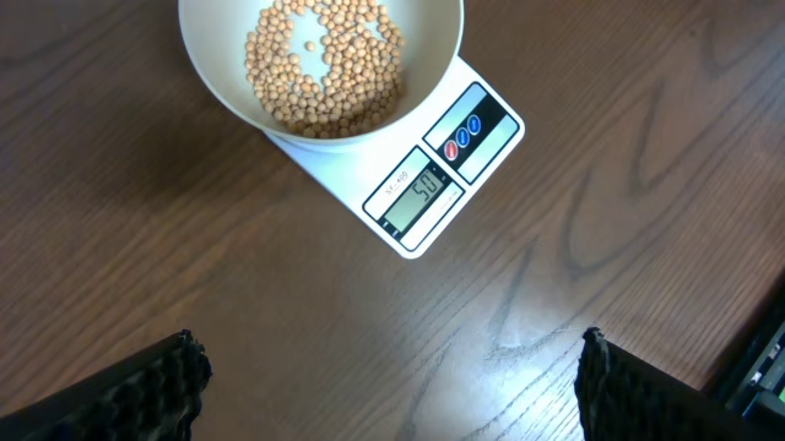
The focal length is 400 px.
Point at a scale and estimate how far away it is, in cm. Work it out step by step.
Location: (407, 179)
Edges: (340, 199), (464, 61)
Size in pixels = sqrt((464 - 340)^2 + (199 - 61)^2) = 186 px
Actual size ≈ 15.1 cm
Distance from the camera = focal length * actual size / size in pixels = 400 * 15.1 / 186 = 32.5 cm
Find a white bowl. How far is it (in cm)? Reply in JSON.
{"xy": [216, 20], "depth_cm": 25.1}
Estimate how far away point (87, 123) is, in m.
0.314
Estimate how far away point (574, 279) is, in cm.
34.2
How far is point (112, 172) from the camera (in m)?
0.313
